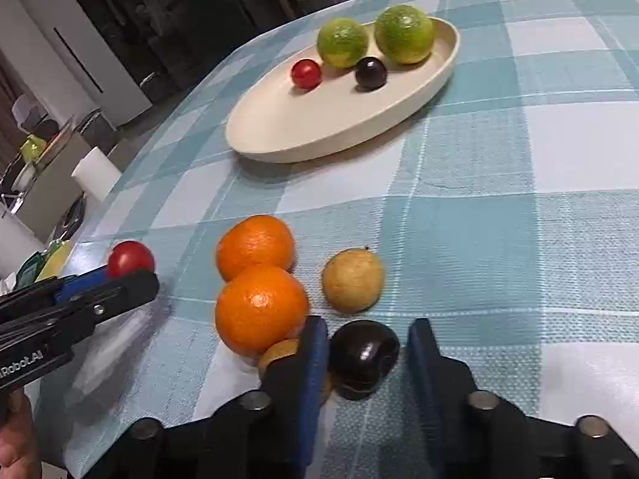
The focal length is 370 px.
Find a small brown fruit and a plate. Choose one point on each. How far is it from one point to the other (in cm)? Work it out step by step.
Small brown fruit: pixel (353, 278), depth ~ 15.8 cm
Plate: pixel (280, 122), depth ~ 32.8 cm
Gap across the image ~ 14.7 cm
Depth gap = 32.8 - 15.8 = 17.0 cm
Distance = sqrt(gap across the image**2 + depth gap**2) = sqrt(14.7**2 + 17.0**2) = 22.5 cm
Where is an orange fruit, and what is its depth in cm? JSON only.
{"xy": [259, 240], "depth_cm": 17.8}
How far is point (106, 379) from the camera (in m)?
0.210
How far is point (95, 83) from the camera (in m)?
2.555
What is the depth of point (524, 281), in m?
0.147
